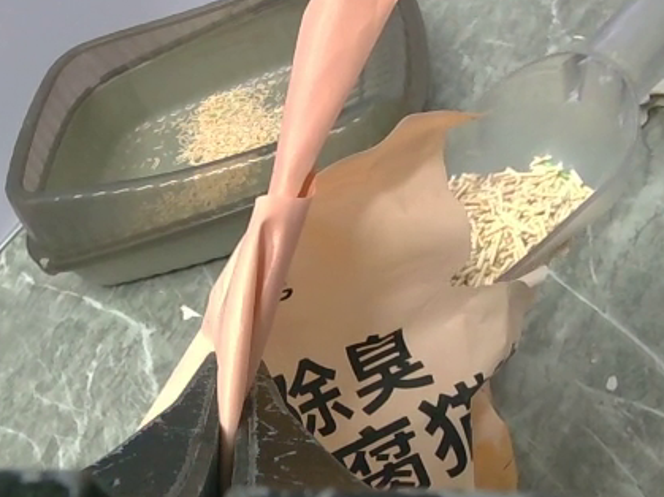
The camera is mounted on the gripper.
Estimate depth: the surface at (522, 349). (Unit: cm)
Maybe 36.2 centimeters.
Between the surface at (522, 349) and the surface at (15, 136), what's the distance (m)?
Around 0.563 meters.
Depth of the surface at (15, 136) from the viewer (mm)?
The camera is 648 millimeters from the surface at (15, 136).
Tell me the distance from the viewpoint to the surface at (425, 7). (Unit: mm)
About 609 millimeters.
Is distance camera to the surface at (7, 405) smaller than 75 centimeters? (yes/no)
yes
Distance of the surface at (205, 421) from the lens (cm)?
The camera is 9.8 centimeters from the surface at (205, 421).
